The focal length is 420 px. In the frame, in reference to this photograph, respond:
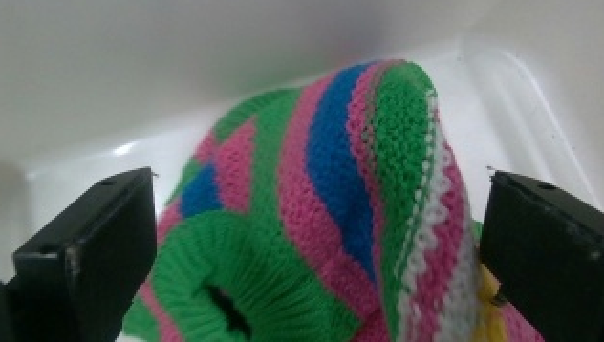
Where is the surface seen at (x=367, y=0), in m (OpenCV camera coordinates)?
(0.025, -0.064, 0.159)

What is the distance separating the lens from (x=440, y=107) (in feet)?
0.64

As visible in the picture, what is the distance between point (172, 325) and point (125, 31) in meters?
0.10

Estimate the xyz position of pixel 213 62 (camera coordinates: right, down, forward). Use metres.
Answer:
(-0.035, -0.043, 0.162)

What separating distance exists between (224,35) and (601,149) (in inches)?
6.06

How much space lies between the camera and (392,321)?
0.11 meters

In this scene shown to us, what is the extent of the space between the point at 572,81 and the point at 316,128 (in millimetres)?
116

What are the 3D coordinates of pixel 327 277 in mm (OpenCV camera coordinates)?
(8, 34, 134)

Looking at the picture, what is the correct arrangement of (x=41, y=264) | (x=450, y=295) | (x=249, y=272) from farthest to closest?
1. (x=249, y=272)
2. (x=450, y=295)
3. (x=41, y=264)

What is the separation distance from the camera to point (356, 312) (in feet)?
0.46

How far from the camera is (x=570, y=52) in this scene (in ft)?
0.56

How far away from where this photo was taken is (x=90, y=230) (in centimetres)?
6.8

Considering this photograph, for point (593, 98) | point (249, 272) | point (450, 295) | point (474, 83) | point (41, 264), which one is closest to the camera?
point (41, 264)

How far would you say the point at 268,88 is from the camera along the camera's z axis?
0.19 metres

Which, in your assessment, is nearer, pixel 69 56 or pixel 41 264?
pixel 41 264

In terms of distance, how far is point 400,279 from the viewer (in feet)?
0.34

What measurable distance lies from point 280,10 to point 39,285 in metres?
0.12

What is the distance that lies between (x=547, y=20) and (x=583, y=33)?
0.049 feet

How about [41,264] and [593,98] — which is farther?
[593,98]

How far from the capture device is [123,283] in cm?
7.9

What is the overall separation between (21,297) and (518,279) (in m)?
0.09

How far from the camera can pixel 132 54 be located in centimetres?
14.4

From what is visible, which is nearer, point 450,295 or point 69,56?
point 450,295
